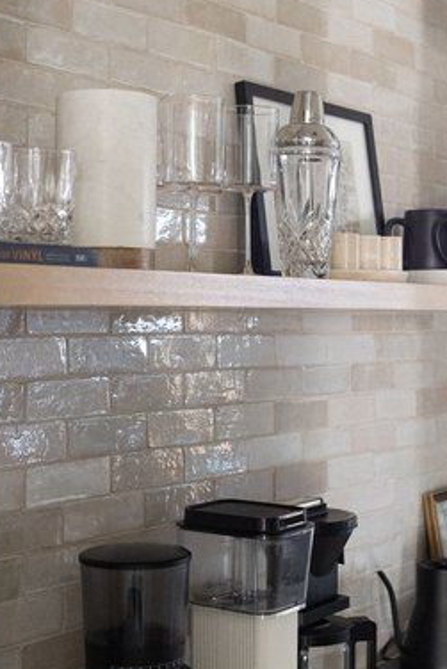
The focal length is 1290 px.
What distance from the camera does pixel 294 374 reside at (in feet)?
7.36

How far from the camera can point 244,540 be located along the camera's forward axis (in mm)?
1829

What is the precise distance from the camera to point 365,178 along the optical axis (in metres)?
2.41

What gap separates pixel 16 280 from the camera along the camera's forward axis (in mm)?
1257

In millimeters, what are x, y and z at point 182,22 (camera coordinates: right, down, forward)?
(-63, -480, 1961)

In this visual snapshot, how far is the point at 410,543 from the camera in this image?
2.59 metres

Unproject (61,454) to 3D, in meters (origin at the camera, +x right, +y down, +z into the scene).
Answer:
(-0.22, 0.16, 1.77)

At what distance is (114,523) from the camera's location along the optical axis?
186 cm

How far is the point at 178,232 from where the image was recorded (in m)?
1.96

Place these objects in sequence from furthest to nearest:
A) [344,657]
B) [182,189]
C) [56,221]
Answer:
1. [344,657]
2. [182,189]
3. [56,221]

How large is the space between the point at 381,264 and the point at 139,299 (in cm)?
76

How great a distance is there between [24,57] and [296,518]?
29.2 inches

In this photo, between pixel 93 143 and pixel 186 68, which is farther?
pixel 186 68

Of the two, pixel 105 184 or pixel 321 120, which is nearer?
pixel 105 184

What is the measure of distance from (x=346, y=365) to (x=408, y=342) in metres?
0.25

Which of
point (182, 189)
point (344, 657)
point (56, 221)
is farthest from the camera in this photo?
point (344, 657)

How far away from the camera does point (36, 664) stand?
1.74 m

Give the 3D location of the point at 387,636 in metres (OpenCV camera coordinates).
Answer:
(0.32, 0.58, 2.52)

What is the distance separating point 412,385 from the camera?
8.55 ft

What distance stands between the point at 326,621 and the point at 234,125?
32.6 inches

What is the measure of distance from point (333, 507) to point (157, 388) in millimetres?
552

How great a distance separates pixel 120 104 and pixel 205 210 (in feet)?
1.64

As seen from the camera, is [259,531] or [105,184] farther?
[259,531]
